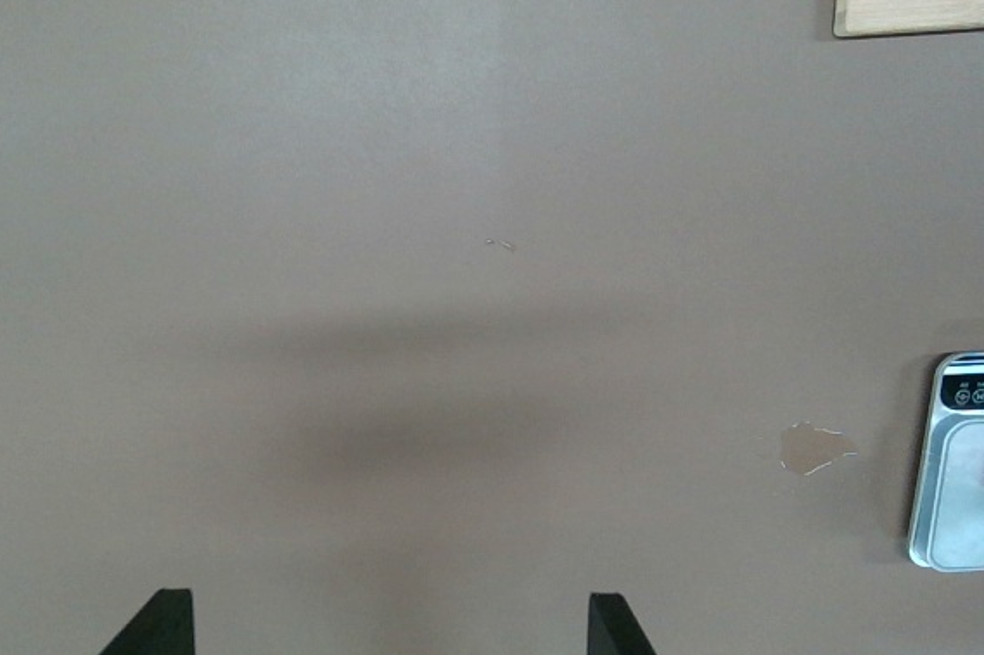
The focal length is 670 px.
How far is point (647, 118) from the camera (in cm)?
51.8
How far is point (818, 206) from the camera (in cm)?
53.7
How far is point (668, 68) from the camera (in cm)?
50.8
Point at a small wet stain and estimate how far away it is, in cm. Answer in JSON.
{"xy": [808, 450], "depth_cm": 59.4}
